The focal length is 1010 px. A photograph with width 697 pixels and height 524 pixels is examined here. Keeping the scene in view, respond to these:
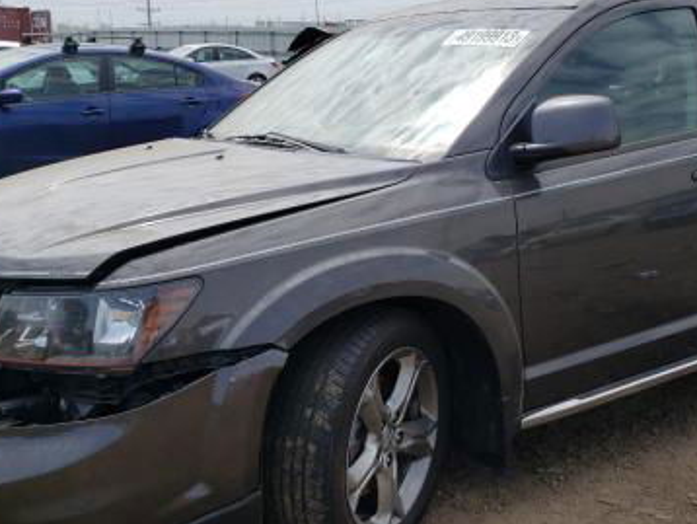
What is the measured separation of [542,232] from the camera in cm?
323

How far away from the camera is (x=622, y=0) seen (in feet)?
12.0

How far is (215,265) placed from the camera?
2.62 metres

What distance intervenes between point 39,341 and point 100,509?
0.44 metres

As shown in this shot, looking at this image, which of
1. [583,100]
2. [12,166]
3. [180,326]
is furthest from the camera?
[12,166]

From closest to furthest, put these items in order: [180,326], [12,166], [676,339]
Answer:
[180,326] → [676,339] → [12,166]

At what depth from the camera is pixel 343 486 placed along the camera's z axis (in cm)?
279

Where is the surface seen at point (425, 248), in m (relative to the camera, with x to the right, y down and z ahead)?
(0.23, -0.04, 2.98)

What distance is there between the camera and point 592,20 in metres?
3.53

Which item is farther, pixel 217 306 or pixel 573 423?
pixel 573 423

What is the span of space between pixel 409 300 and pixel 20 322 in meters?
1.08

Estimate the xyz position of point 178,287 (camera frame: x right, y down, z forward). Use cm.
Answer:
(-42, 6, 257)

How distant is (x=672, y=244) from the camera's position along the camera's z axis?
359cm

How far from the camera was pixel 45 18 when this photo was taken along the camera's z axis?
3870 cm

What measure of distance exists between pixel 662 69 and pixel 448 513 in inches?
71.7

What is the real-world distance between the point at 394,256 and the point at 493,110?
68cm

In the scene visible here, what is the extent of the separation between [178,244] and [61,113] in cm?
770

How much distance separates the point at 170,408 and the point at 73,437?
240 millimetres

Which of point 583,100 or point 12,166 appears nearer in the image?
point 583,100

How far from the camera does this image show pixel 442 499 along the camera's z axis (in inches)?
136

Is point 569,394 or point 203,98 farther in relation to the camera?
point 203,98

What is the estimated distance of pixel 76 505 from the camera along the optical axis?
8.26 feet

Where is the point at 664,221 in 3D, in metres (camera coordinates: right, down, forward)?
(1.13, -0.15, 3.56)
